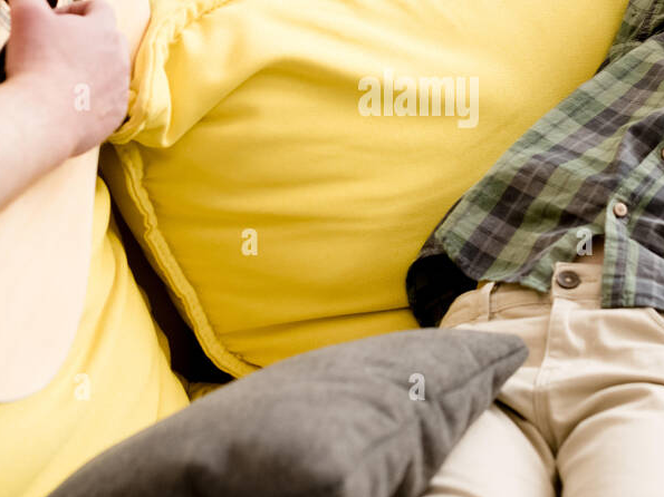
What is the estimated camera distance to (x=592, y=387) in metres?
1.05

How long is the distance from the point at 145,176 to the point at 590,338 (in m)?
0.45

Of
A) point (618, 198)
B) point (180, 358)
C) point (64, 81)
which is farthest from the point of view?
point (180, 358)

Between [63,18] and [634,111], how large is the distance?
592 millimetres

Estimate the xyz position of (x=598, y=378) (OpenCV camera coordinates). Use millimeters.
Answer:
(228, 111, 1050)

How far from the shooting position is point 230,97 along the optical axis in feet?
3.82

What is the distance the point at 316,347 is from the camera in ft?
4.08

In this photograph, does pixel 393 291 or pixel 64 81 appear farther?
pixel 393 291

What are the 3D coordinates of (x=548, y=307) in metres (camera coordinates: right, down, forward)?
(0.20, 0.05, 1.13)

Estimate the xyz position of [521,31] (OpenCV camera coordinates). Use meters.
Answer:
(0.20, -0.23, 1.30)

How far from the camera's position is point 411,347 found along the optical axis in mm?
890

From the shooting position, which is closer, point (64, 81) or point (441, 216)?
point (64, 81)

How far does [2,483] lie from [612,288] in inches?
21.2

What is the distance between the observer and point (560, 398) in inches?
41.6

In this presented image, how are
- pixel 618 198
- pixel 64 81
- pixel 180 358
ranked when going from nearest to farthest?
pixel 64 81, pixel 618 198, pixel 180 358

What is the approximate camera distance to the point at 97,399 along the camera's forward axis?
110 centimetres

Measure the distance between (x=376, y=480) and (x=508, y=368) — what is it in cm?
20

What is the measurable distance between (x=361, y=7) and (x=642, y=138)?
12.3 inches

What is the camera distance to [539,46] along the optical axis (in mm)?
1311

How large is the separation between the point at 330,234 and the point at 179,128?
18 centimetres

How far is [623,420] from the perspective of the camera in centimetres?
100

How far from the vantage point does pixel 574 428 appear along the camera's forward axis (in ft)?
3.46

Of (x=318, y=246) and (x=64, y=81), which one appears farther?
(x=318, y=246)
